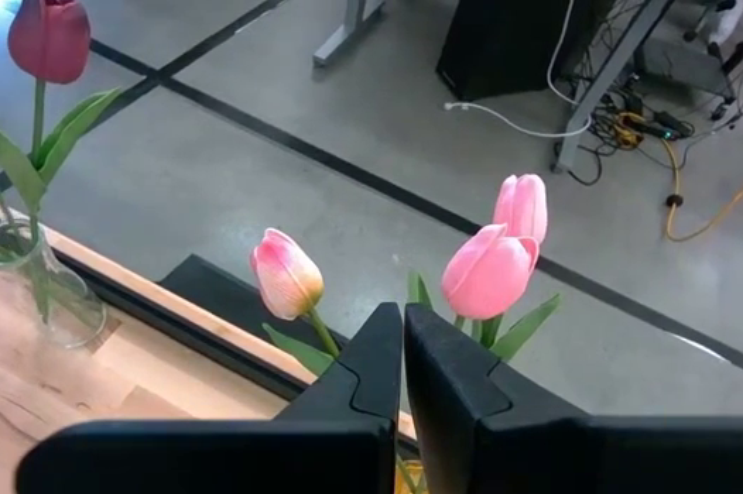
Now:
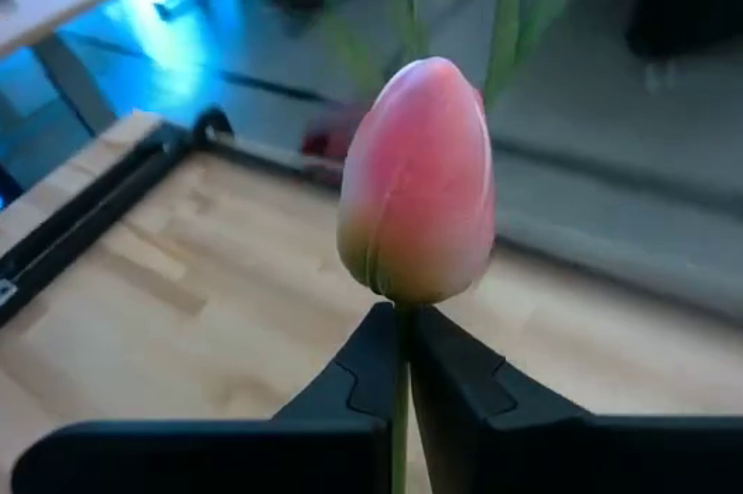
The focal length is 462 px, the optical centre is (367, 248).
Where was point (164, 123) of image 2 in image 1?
out of view
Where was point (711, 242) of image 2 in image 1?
hidden
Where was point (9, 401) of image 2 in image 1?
out of view
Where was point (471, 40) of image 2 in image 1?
[300, 38]
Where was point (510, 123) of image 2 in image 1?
[318, 133]
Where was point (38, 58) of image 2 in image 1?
out of view
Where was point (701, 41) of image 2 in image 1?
[492, 92]
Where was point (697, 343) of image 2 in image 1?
hidden
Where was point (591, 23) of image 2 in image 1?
[412, 51]
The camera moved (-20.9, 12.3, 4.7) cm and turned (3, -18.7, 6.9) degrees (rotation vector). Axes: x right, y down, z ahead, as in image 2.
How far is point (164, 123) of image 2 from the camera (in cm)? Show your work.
In image 1: out of view, so can't triangulate
Depth by eye ≈ 66.5 cm
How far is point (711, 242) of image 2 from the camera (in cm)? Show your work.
In image 1: hidden, so can't triangulate
Depth by eye ≈ 139.4 cm
